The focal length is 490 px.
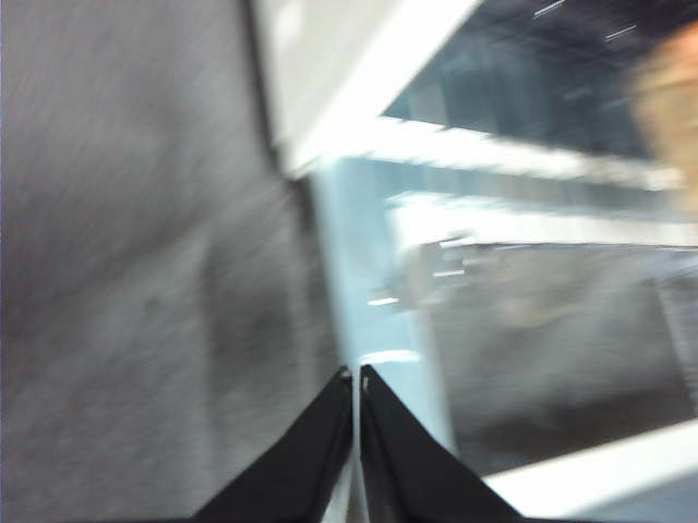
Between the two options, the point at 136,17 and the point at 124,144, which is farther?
the point at 136,17

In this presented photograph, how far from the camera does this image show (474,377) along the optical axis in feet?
0.780

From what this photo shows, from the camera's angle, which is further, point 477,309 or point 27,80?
point 477,309

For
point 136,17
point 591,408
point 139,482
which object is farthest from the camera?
point 591,408

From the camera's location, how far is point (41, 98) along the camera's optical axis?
19.0 centimetres

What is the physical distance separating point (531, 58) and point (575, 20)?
0.058 meters

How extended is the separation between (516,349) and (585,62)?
0.706 ft

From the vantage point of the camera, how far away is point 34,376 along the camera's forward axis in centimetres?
15.9

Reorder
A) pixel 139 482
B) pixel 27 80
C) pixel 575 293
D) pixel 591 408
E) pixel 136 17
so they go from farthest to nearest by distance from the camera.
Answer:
pixel 575 293 → pixel 591 408 → pixel 136 17 → pixel 27 80 → pixel 139 482

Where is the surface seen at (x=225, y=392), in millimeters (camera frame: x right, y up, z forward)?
(-49, -49, 184)

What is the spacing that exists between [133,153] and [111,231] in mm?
35

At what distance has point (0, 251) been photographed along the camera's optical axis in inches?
6.57

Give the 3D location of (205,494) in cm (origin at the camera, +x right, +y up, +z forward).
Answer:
(-5.2, -7.9, 17.0)

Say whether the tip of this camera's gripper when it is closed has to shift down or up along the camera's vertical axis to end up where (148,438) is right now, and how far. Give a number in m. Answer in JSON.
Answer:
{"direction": "down", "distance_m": 0.033}

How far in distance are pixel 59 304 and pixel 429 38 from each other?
0.146 metres

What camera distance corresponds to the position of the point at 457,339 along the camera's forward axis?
24.1 centimetres

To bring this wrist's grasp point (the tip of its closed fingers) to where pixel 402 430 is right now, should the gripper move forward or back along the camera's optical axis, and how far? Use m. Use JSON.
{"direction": "back", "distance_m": 0.047}

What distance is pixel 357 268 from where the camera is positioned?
22.8 cm

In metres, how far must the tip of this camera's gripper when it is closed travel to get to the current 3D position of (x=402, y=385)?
0.093

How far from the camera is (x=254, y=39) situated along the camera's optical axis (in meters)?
0.247

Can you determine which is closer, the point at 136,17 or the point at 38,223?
the point at 38,223

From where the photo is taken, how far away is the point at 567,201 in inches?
11.93

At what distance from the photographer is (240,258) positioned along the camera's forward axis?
205mm

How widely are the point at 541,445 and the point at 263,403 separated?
13.8 centimetres

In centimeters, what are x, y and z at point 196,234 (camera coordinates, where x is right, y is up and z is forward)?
(-6.4, 1.1, 20.0)

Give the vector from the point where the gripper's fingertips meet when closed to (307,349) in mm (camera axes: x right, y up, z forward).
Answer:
(-21, -9, 72)

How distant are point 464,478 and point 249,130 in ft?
0.628
